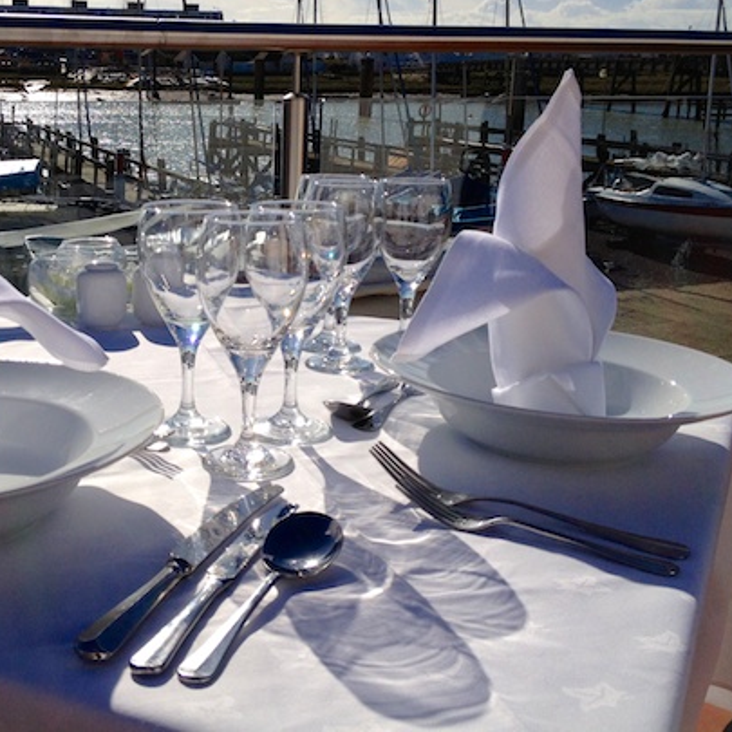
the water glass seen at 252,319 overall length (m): 0.161
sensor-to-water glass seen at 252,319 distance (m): 0.838
